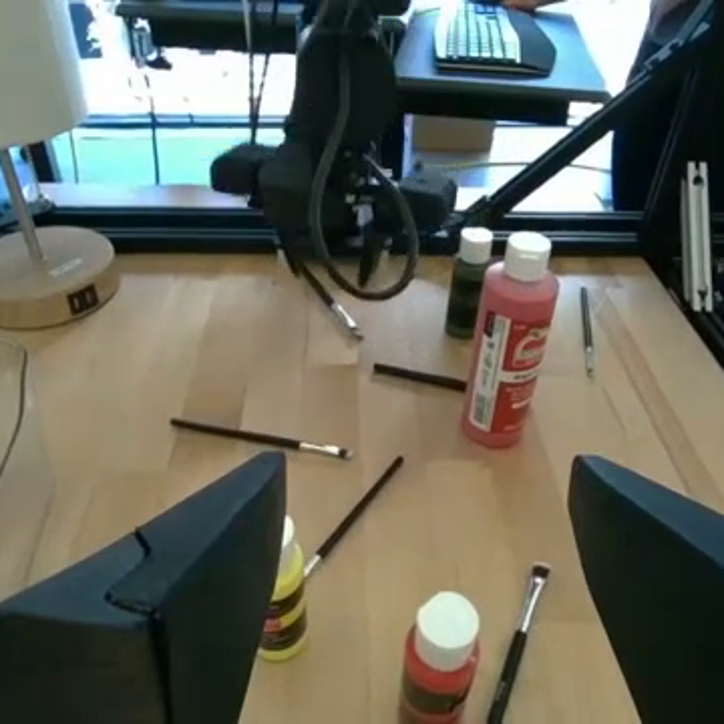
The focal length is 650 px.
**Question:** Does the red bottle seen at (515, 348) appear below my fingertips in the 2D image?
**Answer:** no

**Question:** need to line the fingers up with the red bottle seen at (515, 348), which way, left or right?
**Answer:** right

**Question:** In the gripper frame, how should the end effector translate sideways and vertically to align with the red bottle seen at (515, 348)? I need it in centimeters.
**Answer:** right 8.9 and down 8.1

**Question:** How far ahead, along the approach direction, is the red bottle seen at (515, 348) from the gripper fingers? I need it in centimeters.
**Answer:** 31.7

